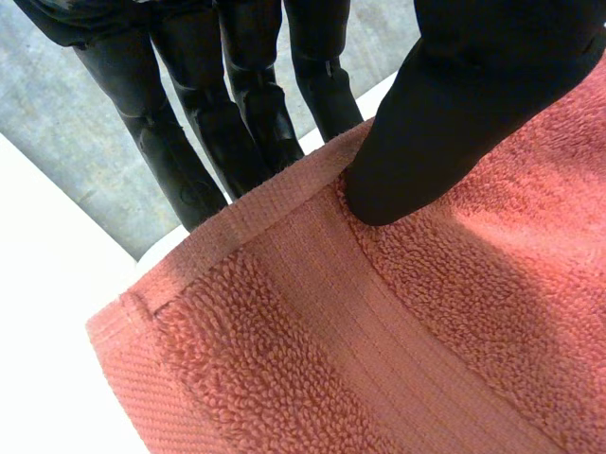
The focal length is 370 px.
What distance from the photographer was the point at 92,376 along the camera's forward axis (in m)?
0.402

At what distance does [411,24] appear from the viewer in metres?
0.657

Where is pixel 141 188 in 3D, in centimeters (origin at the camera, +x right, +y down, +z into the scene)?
(-28.2, -7.2, 64.3)

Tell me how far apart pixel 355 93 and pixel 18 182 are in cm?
55.4

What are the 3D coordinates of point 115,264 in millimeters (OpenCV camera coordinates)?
(-305, 56, 600)

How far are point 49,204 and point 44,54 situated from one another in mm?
219

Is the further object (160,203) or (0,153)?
(160,203)

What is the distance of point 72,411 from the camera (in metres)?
0.359

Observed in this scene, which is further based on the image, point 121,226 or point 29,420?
point 121,226

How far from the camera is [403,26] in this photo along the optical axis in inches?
25.74

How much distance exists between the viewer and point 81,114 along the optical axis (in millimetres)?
578

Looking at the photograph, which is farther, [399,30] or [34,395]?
[399,30]

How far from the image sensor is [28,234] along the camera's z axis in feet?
1.549

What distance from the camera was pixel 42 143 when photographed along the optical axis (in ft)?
1.896

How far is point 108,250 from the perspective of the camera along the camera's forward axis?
24.02 inches

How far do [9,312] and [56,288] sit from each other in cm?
7.3

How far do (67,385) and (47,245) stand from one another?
202mm
